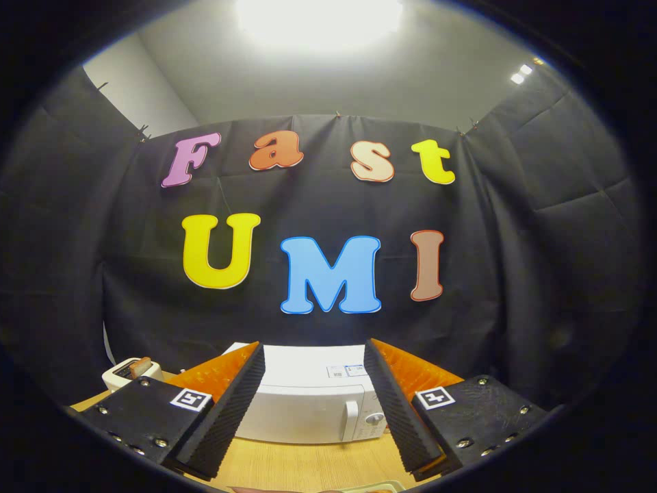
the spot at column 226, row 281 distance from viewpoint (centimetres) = 67.2
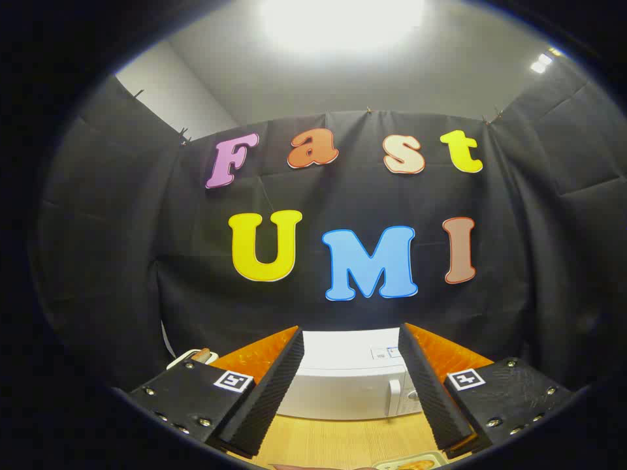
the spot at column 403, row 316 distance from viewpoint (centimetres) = 65.7
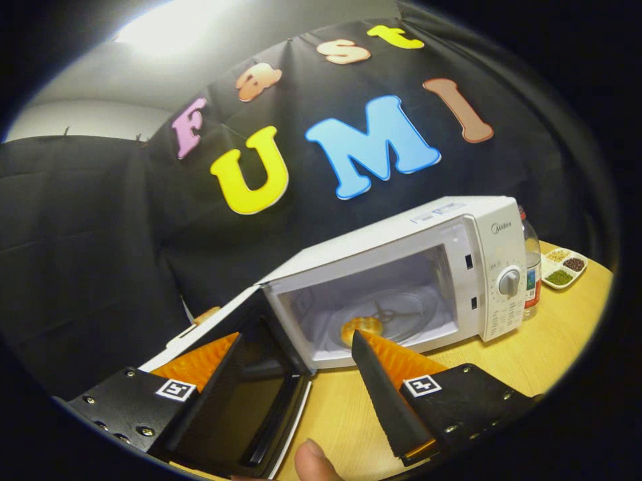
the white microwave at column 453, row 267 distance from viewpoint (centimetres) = 24.0
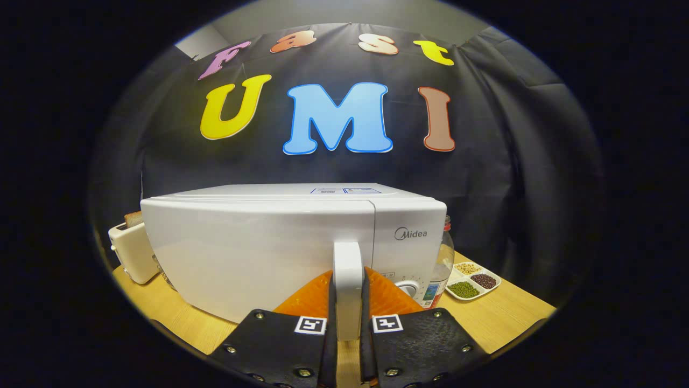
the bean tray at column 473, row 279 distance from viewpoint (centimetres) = 29.5
